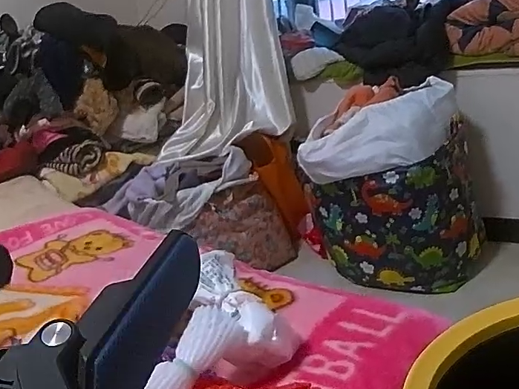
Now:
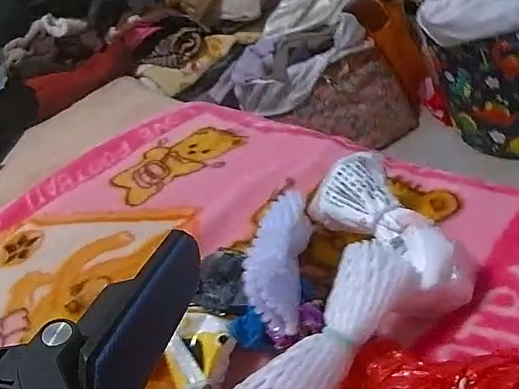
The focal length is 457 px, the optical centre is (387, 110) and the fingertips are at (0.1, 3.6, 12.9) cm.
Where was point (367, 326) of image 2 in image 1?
[204, 361]
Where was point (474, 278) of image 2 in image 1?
[296, 346]
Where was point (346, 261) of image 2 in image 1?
[193, 318]
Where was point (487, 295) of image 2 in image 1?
[305, 359]
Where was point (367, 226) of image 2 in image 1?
[215, 301]
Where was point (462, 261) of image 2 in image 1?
[282, 330]
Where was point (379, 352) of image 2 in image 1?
[214, 383]
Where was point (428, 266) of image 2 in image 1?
[253, 327]
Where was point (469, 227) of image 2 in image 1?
[298, 314]
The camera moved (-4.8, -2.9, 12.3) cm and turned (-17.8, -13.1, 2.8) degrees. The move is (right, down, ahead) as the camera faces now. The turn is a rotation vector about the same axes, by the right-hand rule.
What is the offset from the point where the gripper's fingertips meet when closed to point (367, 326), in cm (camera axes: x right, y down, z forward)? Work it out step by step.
In image 1: (204, 361)
Lens distortion: too large to triangulate
Estimated depth ≈ 23.9 cm
Right of the camera ≈ -1.1 cm
Down from the camera ≈ 12.3 cm
Offset = (right, down, depth) - fingertips = (-1.1, 12.3, 23.9) - (0.1, 3.6, 12.9) = (-1.2, 8.7, 11.0) cm
Between the fingers? no
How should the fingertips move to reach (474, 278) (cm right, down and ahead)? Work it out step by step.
In image 1: (296, 346)
Lens distortion: too large to triangulate
Estimated depth ≈ 30.4 cm
Right of the camera ≈ 6.2 cm
Down from the camera ≈ 12.0 cm
Offset = (right, down, depth) - fingertips = (6.2, 12.0, 30.4) - (0.1, 3.6, 12.9) = (6.1, 8.4, 17.5) cm
Between the fingers? no
